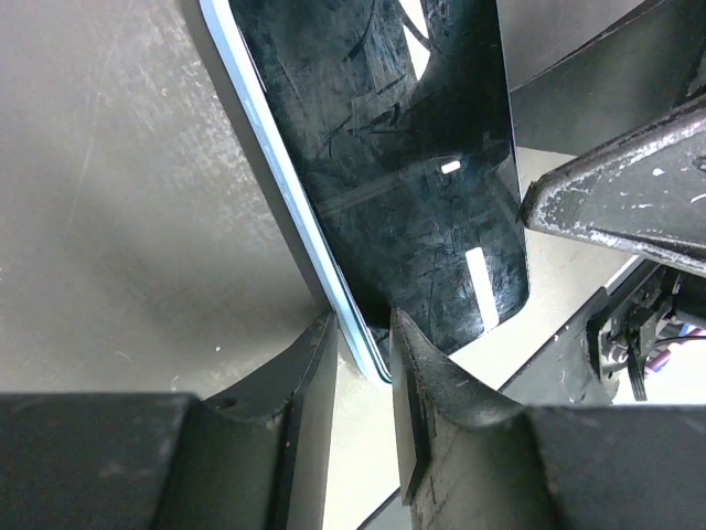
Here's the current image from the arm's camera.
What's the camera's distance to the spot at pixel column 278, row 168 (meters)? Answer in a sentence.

The z-distance from the camera to the spot at pixel column 278, row 168 is 0.118 m.

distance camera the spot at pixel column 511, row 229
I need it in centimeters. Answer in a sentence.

The camera sees the spot at pixel column 511, row 229 at a depth of 16.9 cm.

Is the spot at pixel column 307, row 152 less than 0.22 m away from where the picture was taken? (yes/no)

yes

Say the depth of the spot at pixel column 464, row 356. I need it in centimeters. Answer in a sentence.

Seen from the camera, the spot at pixel column 464, row 356 lies at a depth of 20.7 cm.

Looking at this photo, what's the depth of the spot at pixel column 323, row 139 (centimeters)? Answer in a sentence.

From the viewpoint of this photo, the spot at pixel column 323, row 139 is 12.1 cm away.

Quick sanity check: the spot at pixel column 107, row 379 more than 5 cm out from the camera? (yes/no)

yes

